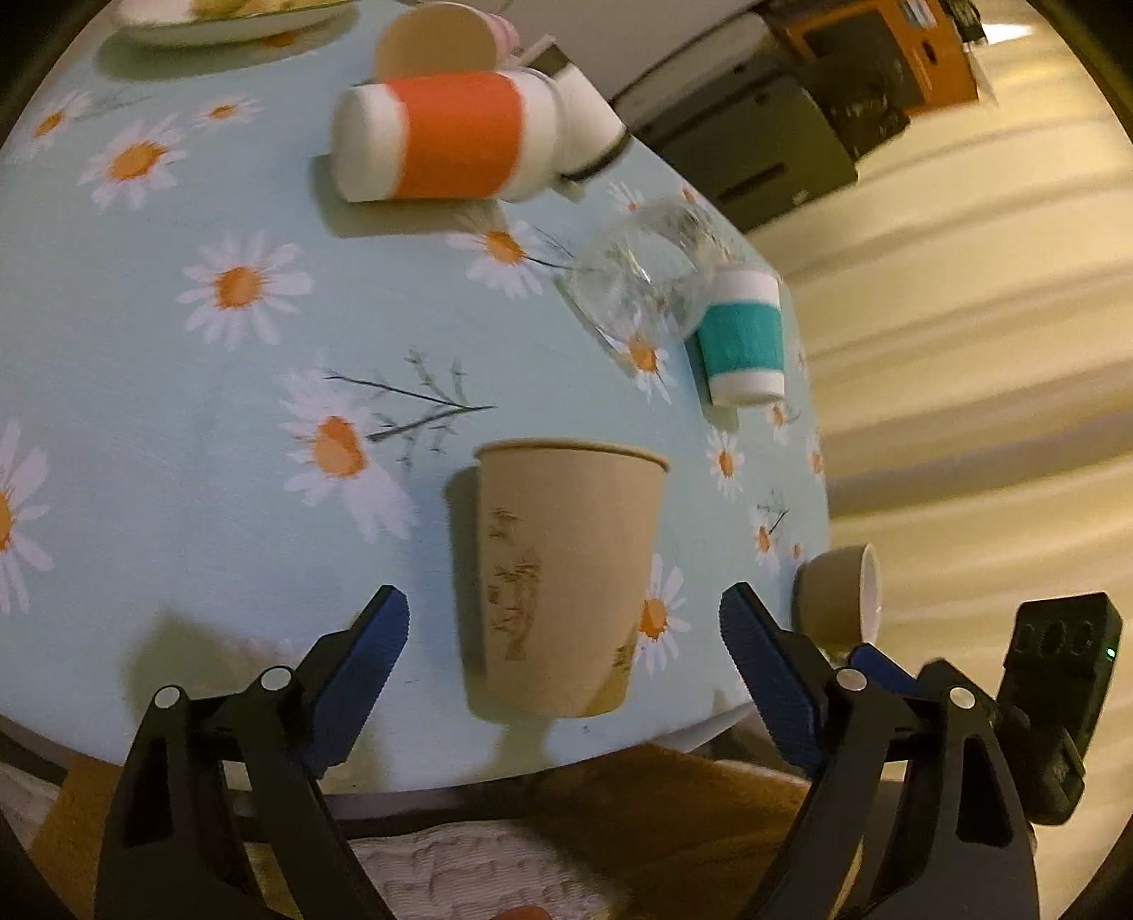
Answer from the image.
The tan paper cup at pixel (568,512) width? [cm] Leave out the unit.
5.5
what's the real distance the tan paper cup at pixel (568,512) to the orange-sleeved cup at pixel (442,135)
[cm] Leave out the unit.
15.2
